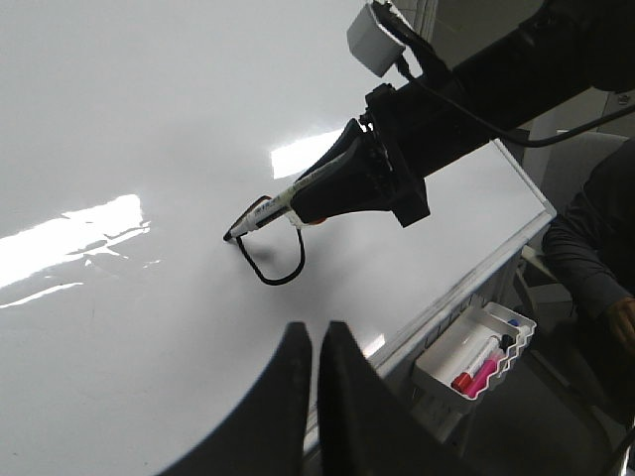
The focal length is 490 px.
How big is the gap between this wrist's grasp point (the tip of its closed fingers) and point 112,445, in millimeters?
192

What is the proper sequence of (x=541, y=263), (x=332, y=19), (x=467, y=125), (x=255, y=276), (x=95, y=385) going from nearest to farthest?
(x=95, y=385), (x=467, y=125), (x=255, y=276), (x=332, y=19), (x=541, y=263)

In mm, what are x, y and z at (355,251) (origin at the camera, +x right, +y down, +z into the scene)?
(35, 31, 457)

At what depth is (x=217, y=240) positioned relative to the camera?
0.36 metres

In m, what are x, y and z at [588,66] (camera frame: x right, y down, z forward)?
(0.153, -0.085, 0.279)

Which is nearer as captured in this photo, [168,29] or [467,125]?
[467,125]

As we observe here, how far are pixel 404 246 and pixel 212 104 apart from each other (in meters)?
0.24

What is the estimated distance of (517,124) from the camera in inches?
12.20

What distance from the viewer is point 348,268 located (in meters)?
0.44

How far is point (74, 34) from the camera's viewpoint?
0.38 meters

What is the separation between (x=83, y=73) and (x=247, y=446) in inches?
14.58

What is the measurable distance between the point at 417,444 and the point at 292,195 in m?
0.29

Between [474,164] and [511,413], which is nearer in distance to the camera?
[474,164]

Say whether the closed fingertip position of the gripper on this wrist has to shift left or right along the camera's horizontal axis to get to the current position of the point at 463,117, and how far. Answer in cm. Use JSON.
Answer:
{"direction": "right", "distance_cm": 9.1}

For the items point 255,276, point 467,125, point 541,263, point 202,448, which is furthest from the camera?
point 541,263

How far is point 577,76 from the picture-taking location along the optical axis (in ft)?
0.94

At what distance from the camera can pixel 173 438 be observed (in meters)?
0.27

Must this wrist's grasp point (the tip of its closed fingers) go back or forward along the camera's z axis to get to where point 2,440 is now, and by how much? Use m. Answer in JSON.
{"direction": "forward", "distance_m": 0.111}

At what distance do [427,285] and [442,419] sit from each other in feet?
0.99

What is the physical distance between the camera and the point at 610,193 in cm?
100.1

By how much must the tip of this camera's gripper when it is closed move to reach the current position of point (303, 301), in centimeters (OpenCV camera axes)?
(-1.1, 3.3, 26.9)

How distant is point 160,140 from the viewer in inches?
14.97

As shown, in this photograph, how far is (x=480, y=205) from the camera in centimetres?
66.5

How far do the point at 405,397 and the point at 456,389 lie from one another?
0.229 feet

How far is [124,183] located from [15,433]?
166mm

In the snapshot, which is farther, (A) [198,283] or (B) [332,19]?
(B) [332,19]

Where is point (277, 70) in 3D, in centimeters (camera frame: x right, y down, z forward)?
(-4.4, -15.9, 52.9)
